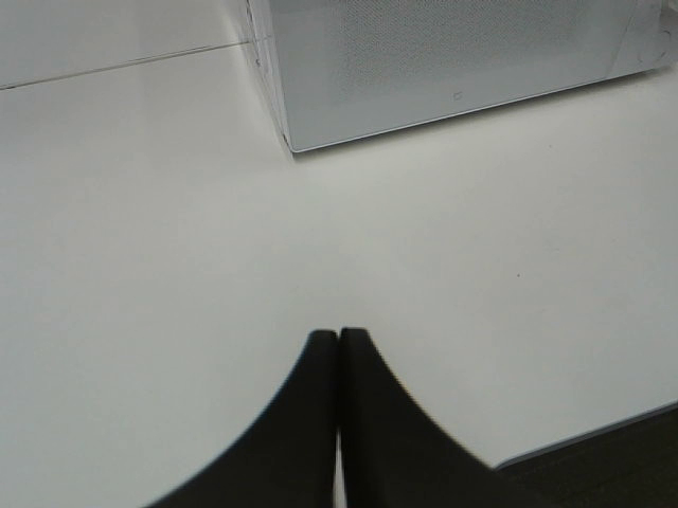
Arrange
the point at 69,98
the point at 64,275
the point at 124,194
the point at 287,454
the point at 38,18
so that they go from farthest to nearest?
1. the point at 38,18
2. the point at 69,98
3. the point at 124,194
4. the point at 64,275
5. the point at 287,454

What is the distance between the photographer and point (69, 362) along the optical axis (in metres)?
0.40

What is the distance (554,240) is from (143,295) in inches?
13.60

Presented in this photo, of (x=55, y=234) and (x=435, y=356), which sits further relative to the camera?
(x=55, y=234)

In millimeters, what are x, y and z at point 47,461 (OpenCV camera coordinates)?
(-193, 154, 351)

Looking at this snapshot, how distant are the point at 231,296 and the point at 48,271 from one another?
0.17 meters

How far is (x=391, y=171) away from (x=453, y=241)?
10.0 centimetres

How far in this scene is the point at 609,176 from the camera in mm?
487

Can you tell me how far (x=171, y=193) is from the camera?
505mm

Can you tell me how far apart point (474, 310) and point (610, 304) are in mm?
103

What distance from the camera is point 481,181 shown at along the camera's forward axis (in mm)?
492

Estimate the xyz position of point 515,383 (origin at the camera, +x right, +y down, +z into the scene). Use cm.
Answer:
(12.4, 10.7, 36.7)

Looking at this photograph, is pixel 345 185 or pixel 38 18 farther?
pixel 38 18

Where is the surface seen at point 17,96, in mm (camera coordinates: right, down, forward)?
(-374, -157, 618)

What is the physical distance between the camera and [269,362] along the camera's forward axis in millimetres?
388

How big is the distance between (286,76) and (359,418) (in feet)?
1.31

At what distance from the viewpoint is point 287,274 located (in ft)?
1.43

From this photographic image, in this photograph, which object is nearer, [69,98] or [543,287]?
[543,287]

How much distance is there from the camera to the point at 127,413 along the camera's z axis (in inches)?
14.55

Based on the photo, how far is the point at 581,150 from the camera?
1.672 feet

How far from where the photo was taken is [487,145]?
1.710ft

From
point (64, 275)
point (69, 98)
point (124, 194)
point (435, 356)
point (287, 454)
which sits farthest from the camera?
point (69, 98)

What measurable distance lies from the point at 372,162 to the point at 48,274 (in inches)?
12.11
